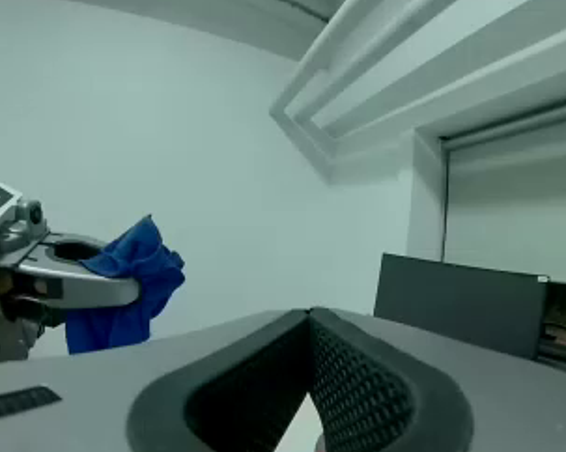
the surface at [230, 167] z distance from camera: 1.71 meters.
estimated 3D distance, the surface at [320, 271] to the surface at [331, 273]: 0.09 meters.
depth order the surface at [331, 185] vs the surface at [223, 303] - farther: The surface at [331, 185].
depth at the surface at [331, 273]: 1.84 meters.
